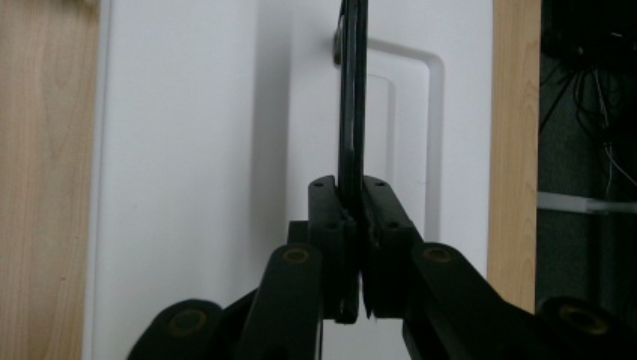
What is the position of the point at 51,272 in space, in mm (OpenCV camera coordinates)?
(-181, 63, 221)

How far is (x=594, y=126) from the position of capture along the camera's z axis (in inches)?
54.32

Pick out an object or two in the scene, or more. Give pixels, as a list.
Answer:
- white lid (196, 173)
- thin upright handle (353, 96)

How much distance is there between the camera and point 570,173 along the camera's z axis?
1.344 m

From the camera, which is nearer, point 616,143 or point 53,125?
point 53,125

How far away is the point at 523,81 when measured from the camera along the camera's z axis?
1.244 ft

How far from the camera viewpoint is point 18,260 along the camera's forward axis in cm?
21.4

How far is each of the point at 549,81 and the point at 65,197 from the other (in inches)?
62.09

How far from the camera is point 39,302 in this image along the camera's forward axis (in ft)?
0.716

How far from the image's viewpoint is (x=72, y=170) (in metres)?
0.225

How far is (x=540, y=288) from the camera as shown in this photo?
4.218 feet

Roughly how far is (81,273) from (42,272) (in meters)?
0.022

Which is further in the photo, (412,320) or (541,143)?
(541,143)

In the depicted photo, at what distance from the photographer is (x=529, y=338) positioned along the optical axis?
5.0 cm

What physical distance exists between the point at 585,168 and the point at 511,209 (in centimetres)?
135.7

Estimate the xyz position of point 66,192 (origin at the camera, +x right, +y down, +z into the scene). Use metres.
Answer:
(-0.173, 0.009, 0.223)

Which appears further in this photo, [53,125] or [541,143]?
[541,143]

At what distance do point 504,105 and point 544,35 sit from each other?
1231mm
